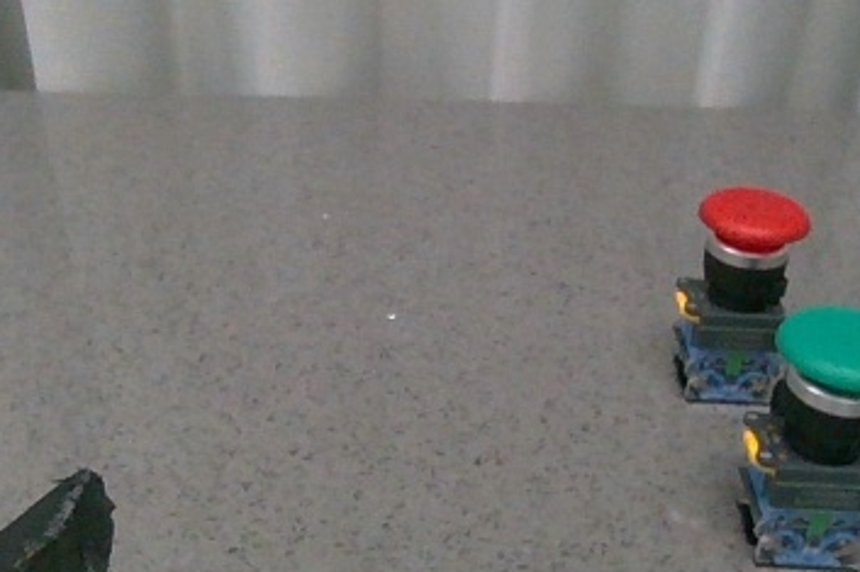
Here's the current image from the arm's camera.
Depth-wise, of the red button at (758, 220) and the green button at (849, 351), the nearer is the green button.
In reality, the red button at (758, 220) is 0.04 m wide.
